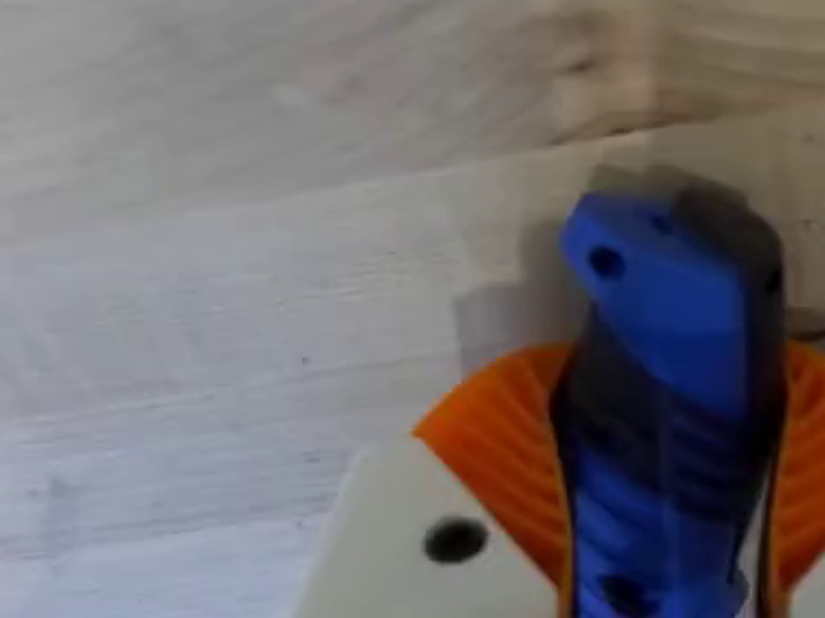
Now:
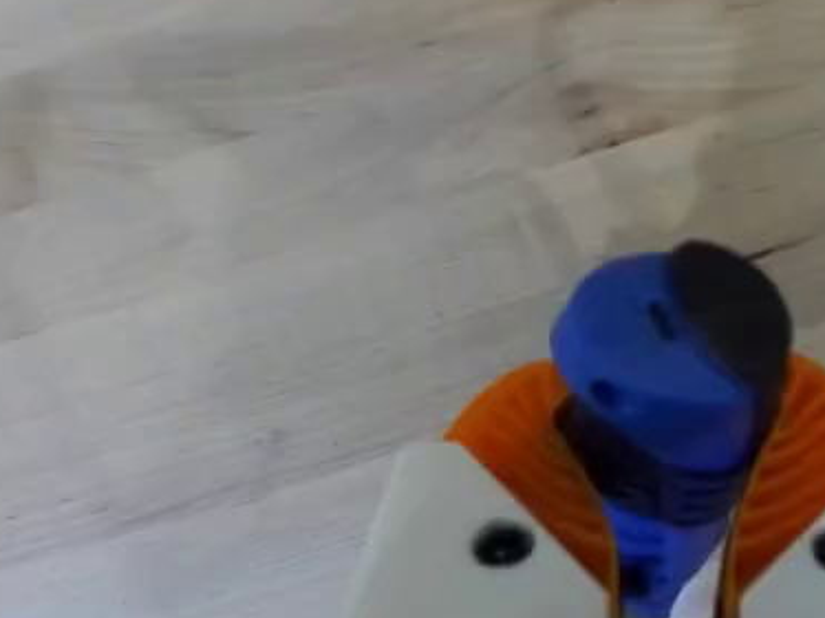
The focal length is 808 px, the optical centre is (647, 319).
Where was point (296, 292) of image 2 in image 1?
[55, 305]
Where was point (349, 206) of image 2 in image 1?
[128, 180]
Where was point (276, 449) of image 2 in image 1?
[65, 505]
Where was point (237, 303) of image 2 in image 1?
out of view
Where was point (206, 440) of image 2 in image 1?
out of view
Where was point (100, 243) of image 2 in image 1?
out of view
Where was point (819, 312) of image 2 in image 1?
out of view
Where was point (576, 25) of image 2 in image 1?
out of view
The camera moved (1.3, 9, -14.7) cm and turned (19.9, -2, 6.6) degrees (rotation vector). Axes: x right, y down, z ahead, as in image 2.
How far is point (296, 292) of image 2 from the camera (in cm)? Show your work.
Match in image 1: (55, 305)
Lens distortion: small
With the camera's turn undone = (55, 305) rotated by (-19.9, 2, -6.6) degrees = (76, 664)
Parallax in y = 664 - 292 = 372 px
Pixels from centre = 664 - 319 = 345 px
Depth = (focal length × move down - pixels from centre × move ahead) / parallax = (808 × 9 - 345 × (-14.7)) / 372 = (7272 - (-5071.5)) / 372 = 12343.5 / 372 = 33.2 cm
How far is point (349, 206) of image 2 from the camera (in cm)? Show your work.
Match in image 1: (128, 180)
Lens distortion: small
With the camera's turn undone = (128, 180) rotated by (-19.9, 2, -6.6) degrees = (164, 522)
Parallax in y = 522 - 206 = 316 px
Pixels from centre = 522 - 319 = 203 px
Depth = (focal length × move down - pixels from centre × move ahead) / parallax = (808 × 9 - 203 × (-14.7)) / 316 = (7272 - (-2984.1)) / 316 = 10256.1 / 316 = 32.5 cm
